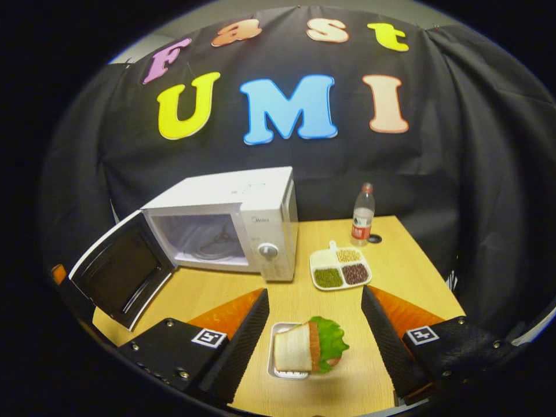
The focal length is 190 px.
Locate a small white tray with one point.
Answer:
[274,372]

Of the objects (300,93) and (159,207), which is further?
(300,93)

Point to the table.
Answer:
(340, 383)

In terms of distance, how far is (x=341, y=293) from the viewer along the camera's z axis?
1.260 ft

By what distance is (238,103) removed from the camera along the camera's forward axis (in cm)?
57.6

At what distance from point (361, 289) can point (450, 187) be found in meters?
0.680

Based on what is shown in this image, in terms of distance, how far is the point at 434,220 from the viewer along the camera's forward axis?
609 mm

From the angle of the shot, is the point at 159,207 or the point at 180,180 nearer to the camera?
the point at 159,207

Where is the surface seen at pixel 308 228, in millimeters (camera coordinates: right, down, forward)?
(118, 88, 704)

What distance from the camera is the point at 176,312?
382mm

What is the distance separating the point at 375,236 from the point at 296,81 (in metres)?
0.696

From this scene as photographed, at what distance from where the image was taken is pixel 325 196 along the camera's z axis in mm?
701

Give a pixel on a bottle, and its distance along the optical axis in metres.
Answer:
(362, 215), 0.494 metres

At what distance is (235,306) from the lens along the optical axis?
0.112 metres

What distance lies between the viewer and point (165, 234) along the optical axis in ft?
1.598

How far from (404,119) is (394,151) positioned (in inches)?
6.62

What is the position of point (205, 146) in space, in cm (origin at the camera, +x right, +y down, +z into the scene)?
(-29.5, -26.9, 65.4)

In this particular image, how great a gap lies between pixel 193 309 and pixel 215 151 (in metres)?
0.609

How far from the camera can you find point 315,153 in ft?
2.095

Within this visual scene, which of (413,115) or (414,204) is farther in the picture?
(414,204)
